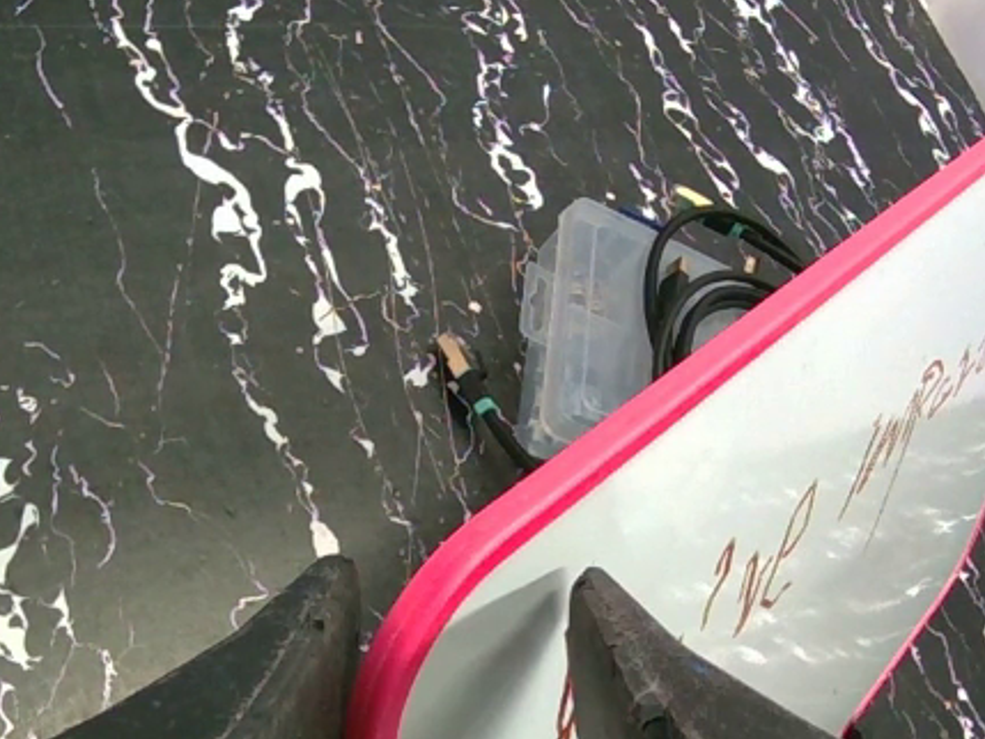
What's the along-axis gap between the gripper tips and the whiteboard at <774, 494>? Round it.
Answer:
5 cm
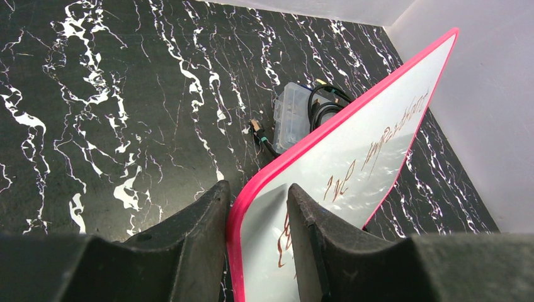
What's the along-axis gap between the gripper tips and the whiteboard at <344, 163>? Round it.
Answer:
5 cm
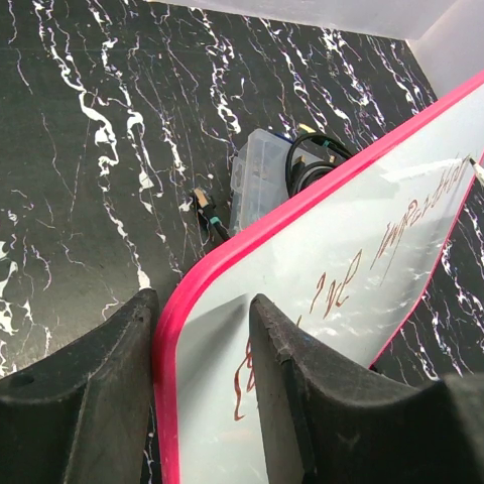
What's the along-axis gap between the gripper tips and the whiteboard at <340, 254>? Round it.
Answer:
5 cm
